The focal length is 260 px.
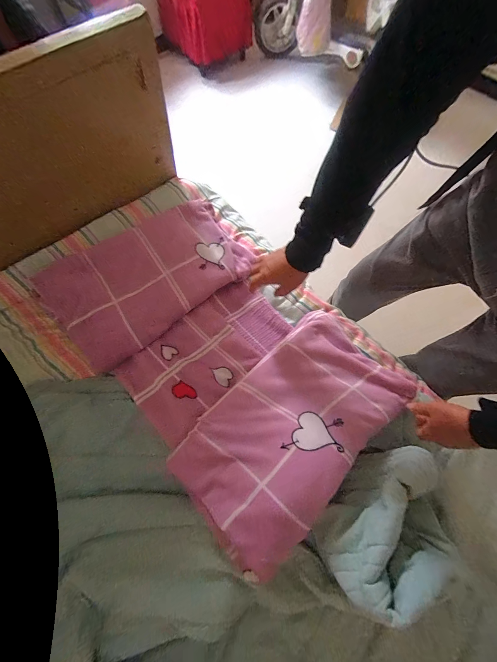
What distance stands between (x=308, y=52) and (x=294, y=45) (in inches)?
15.15

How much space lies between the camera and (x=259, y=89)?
1.917 m

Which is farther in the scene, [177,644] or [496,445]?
[177,644]

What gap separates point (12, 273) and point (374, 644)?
1.040 m

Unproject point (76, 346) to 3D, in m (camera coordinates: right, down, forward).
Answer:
(-0.402, 0.036, 0.609)

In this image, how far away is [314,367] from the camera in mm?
575

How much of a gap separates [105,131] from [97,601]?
37.03 inches

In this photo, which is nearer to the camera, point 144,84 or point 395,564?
point 395,564

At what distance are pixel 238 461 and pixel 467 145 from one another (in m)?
0.746

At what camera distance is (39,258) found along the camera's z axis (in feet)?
2.058

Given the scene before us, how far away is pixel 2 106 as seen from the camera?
443mm

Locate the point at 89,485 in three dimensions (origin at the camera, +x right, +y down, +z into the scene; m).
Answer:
(-0.315, 0.306, 0.514)

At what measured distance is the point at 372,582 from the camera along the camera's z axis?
0.382m

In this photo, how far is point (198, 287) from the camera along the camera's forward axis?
26.08 inches

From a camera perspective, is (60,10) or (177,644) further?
(60,10)

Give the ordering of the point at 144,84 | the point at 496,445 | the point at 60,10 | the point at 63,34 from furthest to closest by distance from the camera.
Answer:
the point at 60,10, the point at 144,84, the point at 63,34, the point at 496,445

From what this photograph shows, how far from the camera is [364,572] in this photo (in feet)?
1.286

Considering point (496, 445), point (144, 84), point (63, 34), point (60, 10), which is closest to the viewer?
point (496, 445)

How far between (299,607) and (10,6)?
162.0cm

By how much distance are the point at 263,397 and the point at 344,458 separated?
183mm

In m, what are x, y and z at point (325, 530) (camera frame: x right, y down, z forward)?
(0.136, 0.351, 0.457)

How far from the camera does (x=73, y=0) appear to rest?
1.235 metres

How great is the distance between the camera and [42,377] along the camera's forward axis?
1.923 feet
